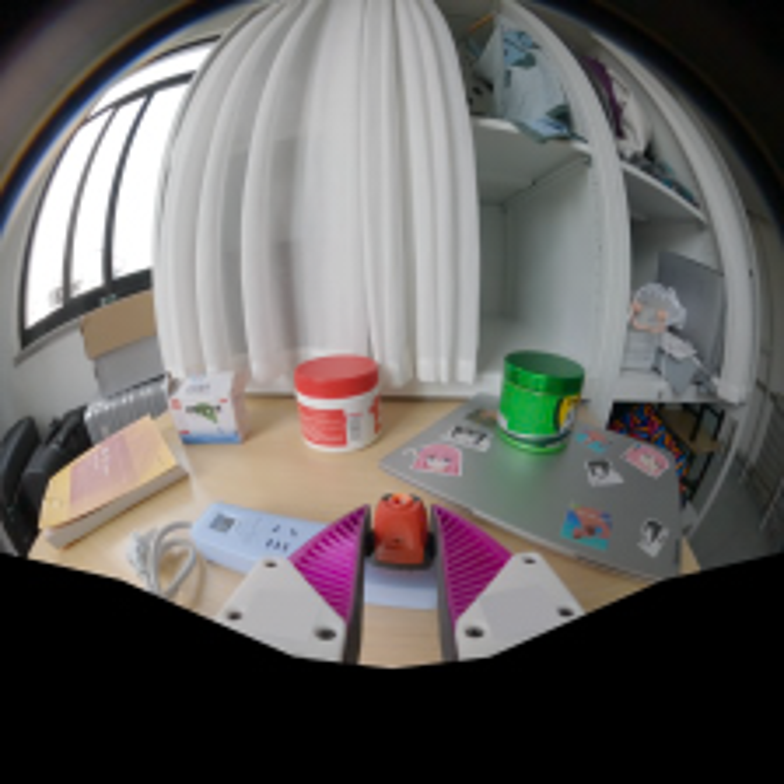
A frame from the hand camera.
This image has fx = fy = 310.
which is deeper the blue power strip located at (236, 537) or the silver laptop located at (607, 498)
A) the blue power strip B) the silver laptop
B
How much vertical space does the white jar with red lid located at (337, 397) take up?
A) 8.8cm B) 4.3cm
A
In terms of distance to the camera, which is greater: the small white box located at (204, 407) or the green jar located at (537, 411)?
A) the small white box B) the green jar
A
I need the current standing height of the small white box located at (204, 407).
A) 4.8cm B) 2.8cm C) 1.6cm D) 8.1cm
D
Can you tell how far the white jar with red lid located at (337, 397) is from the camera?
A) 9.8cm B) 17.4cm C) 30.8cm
C
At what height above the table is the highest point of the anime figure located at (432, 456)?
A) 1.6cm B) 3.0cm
A
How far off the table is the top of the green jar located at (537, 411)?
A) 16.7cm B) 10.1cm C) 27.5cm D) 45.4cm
B
